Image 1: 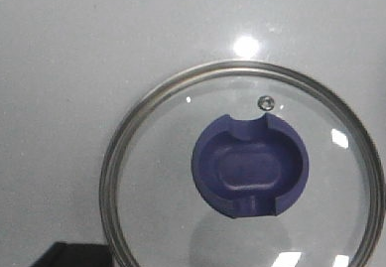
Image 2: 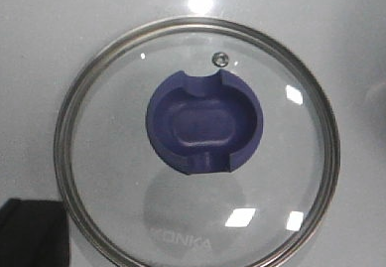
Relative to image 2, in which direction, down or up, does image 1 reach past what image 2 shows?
up
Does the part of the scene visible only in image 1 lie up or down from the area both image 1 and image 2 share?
up
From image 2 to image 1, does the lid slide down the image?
yes
